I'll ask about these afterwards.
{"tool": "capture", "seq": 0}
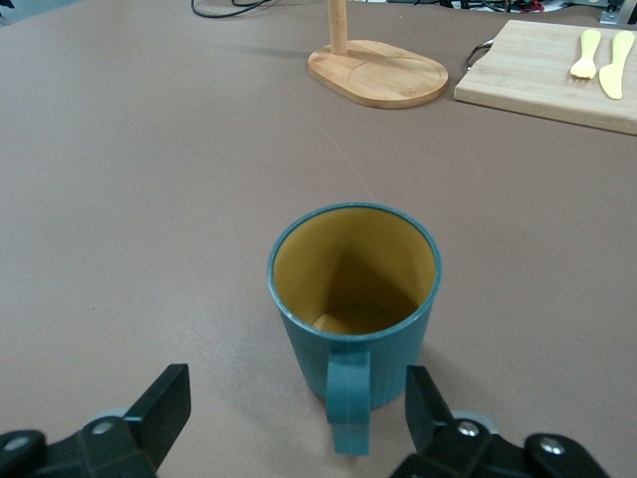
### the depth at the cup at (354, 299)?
27.3 cm.

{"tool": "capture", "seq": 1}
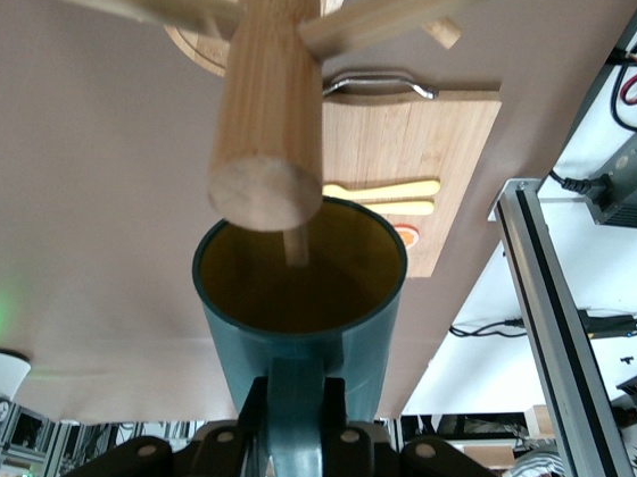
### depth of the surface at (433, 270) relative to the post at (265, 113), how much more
My estimate is 59.6 cm.

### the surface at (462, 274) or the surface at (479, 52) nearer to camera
Going with the surface at (479, 52).

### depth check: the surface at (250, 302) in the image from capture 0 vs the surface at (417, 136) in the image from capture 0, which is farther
The surface at (417, 136) in the image from capture 0 is the farther one.

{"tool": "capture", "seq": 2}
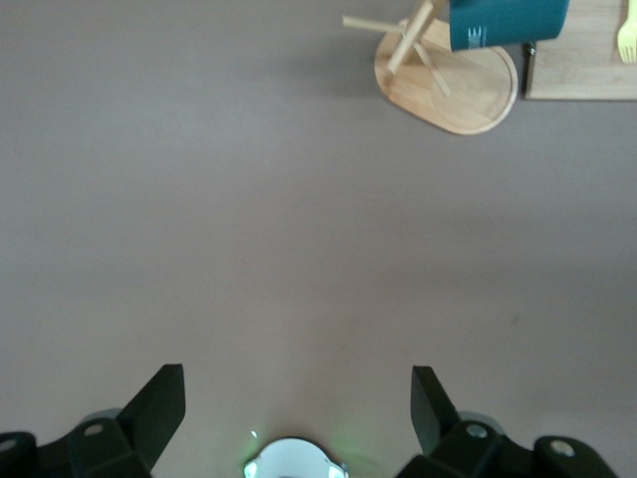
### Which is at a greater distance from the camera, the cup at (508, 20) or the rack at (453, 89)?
The rack is the more distant one.

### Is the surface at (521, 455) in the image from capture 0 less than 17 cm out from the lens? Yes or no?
yes

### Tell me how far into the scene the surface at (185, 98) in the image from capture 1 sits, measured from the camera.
It's 41.8 cm away.

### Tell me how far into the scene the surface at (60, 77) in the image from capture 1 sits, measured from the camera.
Looks like 39.8 cm.

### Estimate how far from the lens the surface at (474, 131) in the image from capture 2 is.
58.7 cm from the camera.

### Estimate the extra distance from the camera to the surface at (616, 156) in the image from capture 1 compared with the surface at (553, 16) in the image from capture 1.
by 13.6 cm

